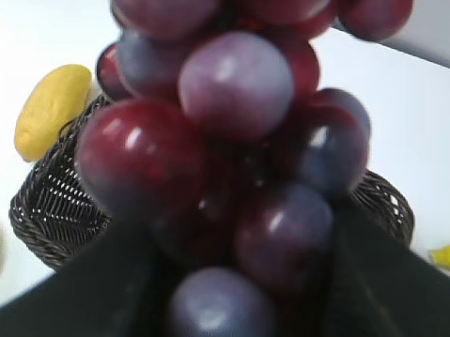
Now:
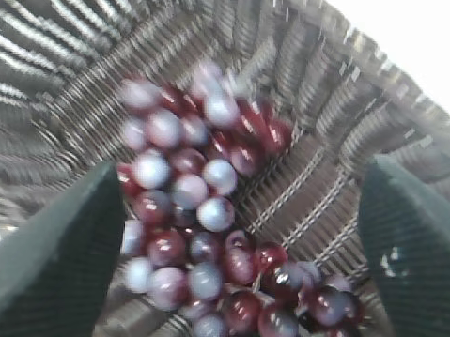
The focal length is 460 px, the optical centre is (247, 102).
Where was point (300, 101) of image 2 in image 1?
hidden
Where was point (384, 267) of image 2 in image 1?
on the gripper
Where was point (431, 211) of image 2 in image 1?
on the gripper
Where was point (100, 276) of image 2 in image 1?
on the gripper
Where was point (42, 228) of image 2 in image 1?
on the gripper
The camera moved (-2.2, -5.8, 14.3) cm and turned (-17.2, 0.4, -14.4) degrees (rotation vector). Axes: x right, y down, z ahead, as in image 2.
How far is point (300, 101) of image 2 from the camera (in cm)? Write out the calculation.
In image 1: hidden, so can't triangulate
Estimated depth ~ 28.4 cm
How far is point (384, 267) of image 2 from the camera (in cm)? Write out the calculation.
In image 1: it moves with the camera, so can't triangulate
Estimated depth ~ 10.5 cm
